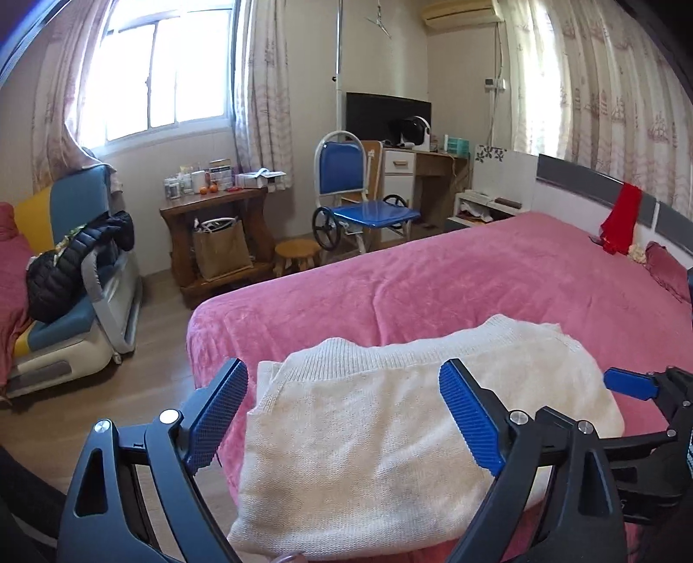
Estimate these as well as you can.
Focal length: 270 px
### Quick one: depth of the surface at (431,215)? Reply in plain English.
Looks like 2.4 metres.

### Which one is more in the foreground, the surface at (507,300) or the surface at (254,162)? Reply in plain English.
Should be the surface at (507,300).

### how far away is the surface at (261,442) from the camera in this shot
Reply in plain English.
Depth: 0.2 metres.

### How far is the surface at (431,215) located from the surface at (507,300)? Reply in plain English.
Around 2.1 metres, point to point.

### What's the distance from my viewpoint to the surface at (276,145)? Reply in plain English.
It's about 1.4 metres away.

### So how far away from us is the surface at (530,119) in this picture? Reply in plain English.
The surface at (530,119) sits about 1.2 metres away.

